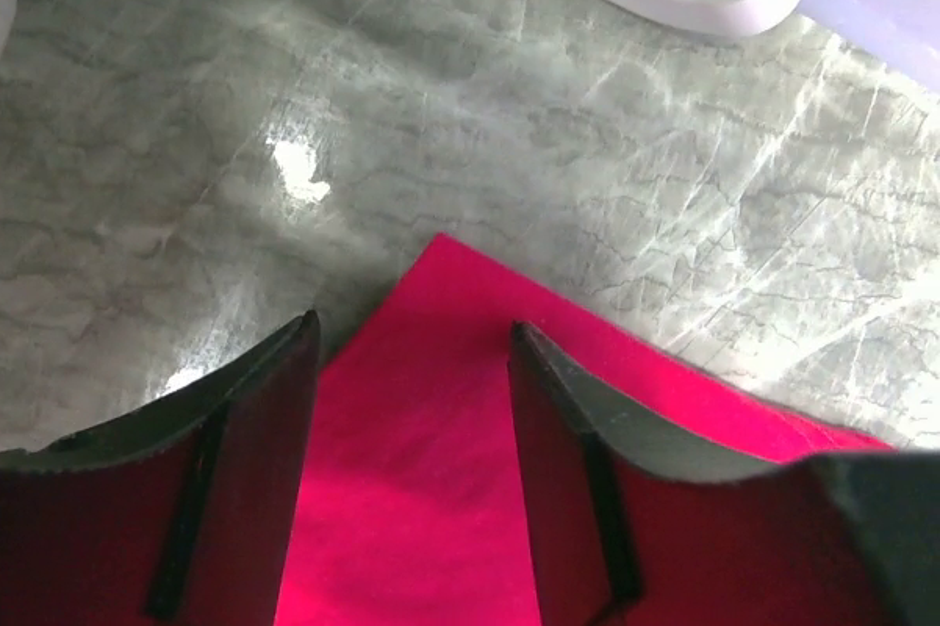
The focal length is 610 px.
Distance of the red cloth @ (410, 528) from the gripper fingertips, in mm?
57 millimeters away.
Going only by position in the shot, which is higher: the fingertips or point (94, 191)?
Point (94, 191) is higher in the shot.
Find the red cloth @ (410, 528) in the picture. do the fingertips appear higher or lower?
In the picture, the fingertips appear higher than the red cloth @ (410, 528).
